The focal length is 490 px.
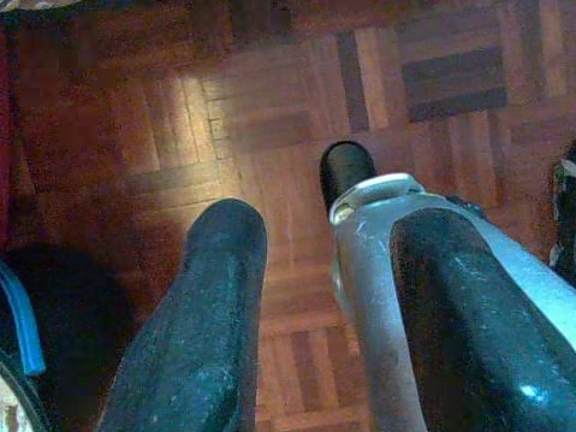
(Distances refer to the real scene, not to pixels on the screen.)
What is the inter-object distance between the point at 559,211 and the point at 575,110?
0.133 metres

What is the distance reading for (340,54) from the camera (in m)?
0.613

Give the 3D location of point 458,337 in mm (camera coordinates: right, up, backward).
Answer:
(24, -17, -66)

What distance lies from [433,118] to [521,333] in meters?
0.599

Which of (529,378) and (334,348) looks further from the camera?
(334,348)

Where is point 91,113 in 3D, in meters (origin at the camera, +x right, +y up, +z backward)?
(-0.262, 0.137, -0.641)

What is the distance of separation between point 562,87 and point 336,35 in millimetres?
297

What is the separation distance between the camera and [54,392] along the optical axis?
1.585 feet

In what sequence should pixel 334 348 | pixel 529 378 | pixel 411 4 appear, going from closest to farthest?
pixel 529 378 < pixel 411 4 < pixel 334 348

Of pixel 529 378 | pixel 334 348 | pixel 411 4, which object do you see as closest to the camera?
pixel 529 378

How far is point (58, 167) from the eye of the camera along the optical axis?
0.658m

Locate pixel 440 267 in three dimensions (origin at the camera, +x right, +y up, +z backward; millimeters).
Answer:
(25, -8, -77)

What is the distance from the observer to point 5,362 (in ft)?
1.409

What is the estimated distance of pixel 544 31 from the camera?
59.4 cm

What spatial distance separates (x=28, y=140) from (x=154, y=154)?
0.173 meters

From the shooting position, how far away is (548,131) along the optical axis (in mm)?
612

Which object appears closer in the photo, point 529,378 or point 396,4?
point 529,378

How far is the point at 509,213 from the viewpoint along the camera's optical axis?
2.080ft

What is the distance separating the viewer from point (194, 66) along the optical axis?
62.3 centimetres

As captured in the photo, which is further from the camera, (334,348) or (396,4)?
(334,348)

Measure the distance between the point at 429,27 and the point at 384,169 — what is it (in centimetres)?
18.9

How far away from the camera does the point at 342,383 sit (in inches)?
27.58

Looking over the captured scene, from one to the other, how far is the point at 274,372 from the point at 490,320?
673 mm
